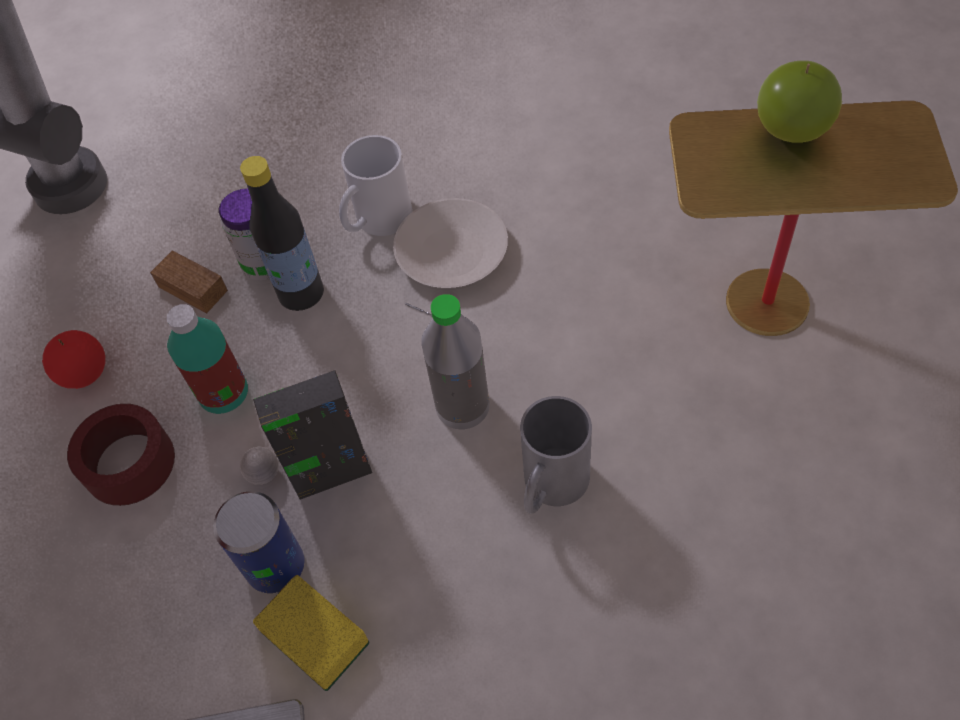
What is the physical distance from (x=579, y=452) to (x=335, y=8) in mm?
929

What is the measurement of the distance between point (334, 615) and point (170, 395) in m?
0.37

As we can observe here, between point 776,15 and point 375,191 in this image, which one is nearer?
point 375,191

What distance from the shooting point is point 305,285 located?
124.8cm

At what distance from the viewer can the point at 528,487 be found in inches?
40.40

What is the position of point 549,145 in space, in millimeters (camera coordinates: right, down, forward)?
(97, -298, 1405)

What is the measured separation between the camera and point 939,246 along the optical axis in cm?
126.3

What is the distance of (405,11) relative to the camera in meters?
1.58

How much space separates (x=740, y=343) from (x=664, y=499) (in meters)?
0.23

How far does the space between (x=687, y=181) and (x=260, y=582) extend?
599 mm

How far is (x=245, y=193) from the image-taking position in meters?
1.24

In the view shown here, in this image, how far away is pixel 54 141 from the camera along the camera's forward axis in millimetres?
1311

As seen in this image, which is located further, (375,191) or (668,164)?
(668,164)

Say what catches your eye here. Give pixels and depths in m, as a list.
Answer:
- plate (450, 243): 1.318 m
- sponge (311, 632): 1.021 m

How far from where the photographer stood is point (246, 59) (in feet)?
5.08

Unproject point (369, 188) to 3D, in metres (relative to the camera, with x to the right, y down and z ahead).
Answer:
(-0.138, -0.214, 1.262)

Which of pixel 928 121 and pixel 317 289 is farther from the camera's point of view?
pixel 317 289

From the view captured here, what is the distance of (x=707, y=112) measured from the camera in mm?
1064
